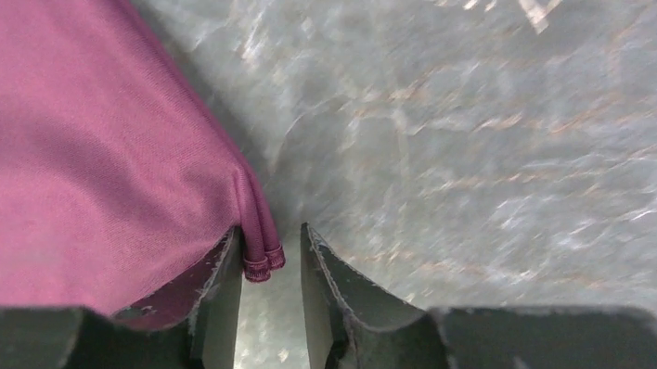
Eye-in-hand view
Projected onto the approach axis, the distance from the fingertips to the cloth @ <70, 184> comes to 1.4 cm.
In this image, the cloth @ <70, 184> sits on the gripper's left.
